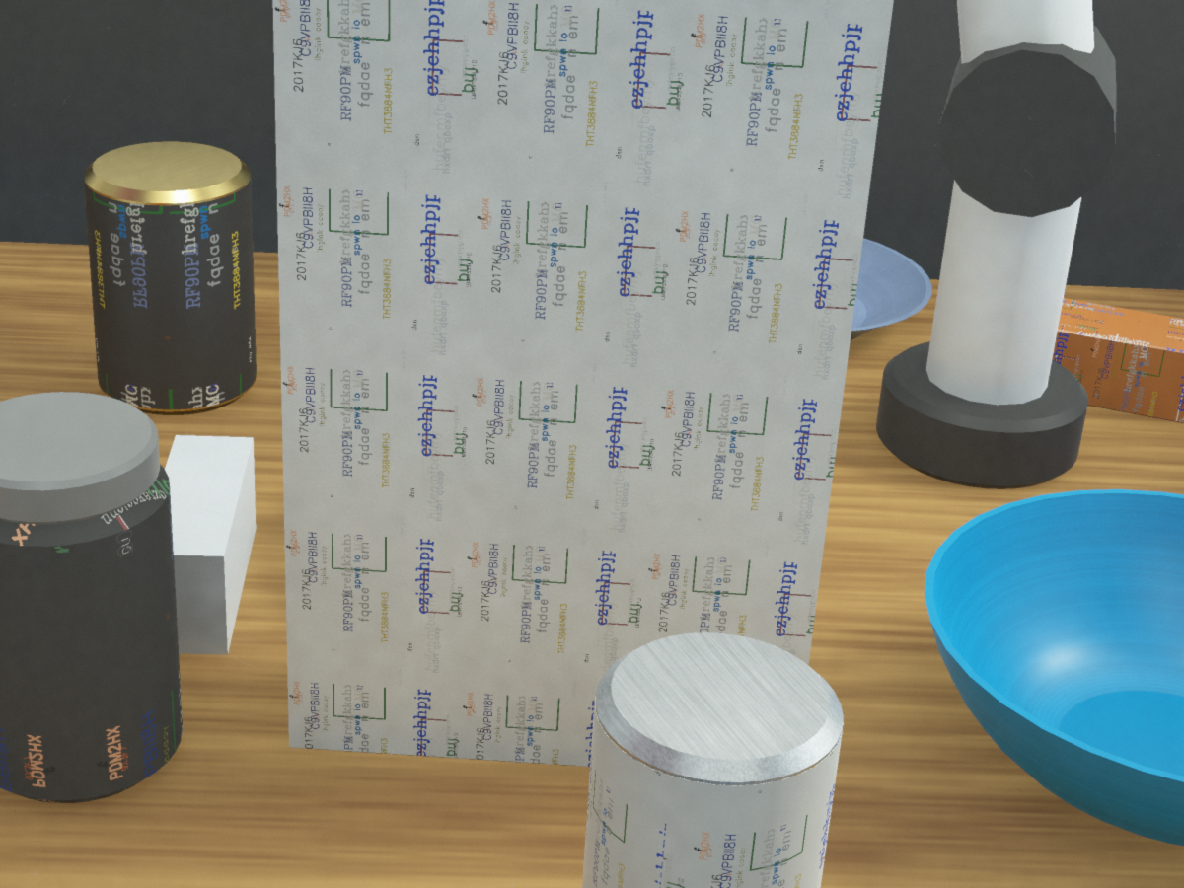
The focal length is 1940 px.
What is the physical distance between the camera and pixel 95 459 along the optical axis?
606 millimetres

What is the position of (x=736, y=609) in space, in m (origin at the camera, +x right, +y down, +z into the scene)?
(0.048, 0.055, 0.650)

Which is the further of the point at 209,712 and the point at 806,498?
the point at 209,712

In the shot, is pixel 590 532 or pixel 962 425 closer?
pixel 590 532

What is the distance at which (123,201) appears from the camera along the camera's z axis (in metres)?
0.851

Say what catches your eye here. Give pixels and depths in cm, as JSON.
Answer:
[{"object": "block", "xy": [210, 536], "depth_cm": 72.4}]

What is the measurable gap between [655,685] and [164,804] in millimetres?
218

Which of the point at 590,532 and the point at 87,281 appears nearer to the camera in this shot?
the point at 590,532

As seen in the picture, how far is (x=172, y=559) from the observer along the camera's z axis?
642 mm

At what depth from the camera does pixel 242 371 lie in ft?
2.986

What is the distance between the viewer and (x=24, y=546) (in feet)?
1.957

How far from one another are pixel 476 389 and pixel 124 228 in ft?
0.999

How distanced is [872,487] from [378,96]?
37.9cm

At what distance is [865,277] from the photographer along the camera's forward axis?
42.10 inches

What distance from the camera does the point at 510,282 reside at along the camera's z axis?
59.8 cm

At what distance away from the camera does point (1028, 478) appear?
878 millimetres

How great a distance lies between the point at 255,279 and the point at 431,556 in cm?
44.0

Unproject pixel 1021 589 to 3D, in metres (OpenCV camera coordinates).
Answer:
(0.164, 0.056, 0.744)
